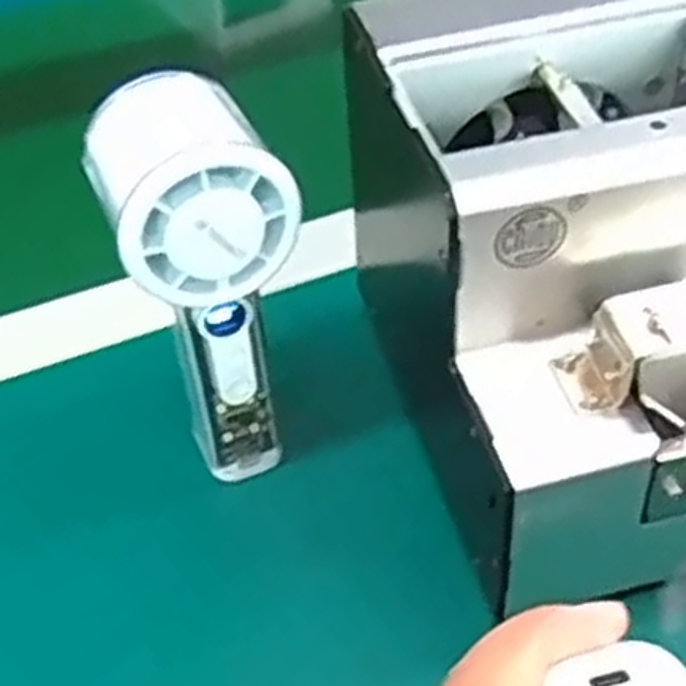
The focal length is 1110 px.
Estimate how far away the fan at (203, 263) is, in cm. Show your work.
Edges: (132, 80), (279, 463)
Physical span ≈ 14.8 cm
Span in pixels = √((279 - 132)² + (463 - 80)²) = 410 px
Distance = focal length · physical span / span in pixels = 1110 · 14.8 / 410 = 40.1 cm
